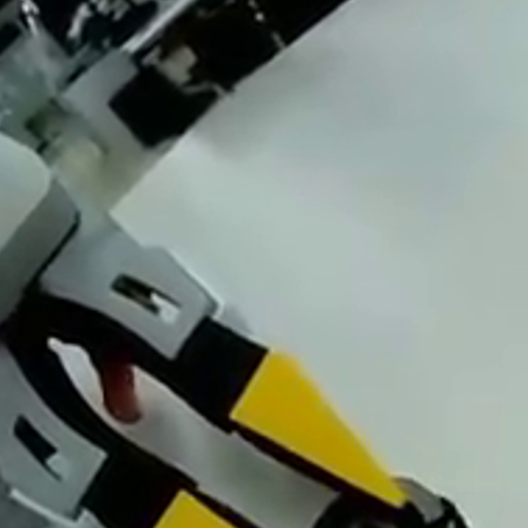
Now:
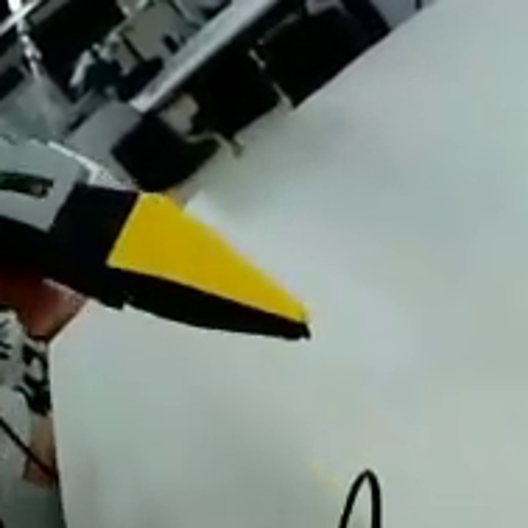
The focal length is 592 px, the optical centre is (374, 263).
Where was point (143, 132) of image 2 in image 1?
[141, 84]
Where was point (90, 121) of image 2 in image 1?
[88, 74]
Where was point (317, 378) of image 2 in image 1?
[302, 316]
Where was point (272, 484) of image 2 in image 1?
hidden
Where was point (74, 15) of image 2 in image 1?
out of view
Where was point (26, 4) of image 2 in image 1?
out of view
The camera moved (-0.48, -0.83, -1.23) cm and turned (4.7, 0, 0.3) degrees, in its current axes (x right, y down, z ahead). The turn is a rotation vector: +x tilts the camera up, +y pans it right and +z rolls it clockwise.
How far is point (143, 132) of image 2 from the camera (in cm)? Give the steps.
In image 1: (141, 84)
Lens distortion: too large to triangulate
Depth ≈ 330.9 cm
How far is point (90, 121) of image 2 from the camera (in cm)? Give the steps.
In image 1: (88, 74)
Lens distortion: too large to triangulate
Depth ≈ 317.4 cm
